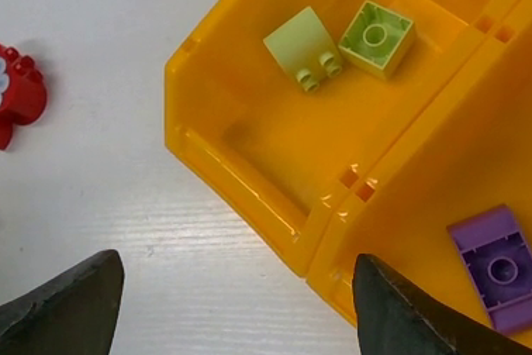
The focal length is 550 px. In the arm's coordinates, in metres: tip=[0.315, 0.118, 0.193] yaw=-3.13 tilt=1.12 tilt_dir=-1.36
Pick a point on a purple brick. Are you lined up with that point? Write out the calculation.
Purple brick: at (504, 268)
Where the gripper would land if lowered vertically: (366, 291)
Error right in the picture ~ 0.071 m
Error up in the picture ~ 0.010 m
Picture right, in the arm's axes = (cos(yaw), sin(yaw)) = (cos(-3.13), sin(-3.13)) = (-1.000, -0.012)
Picture up, in the arm's axes = (-sin(yaw), cos(yaw)) = (0.012, -1.000)
Move = error right * picture right + error up * picture up = 0.071 * (-1.000, -0.012) + 0.010 * (0.012, -1.000) = (-0.071, -0.011) m
Target = tip + move = (0.315, 0.118) + (-0.071, -0.011) = (0.244, 0.107) m
Length of the move = sqrt((-0.071)**2 + (-0.011)**2) = 0.072 m
Lined up (within 0.02 m)? 0.072 >= 0.02, so no
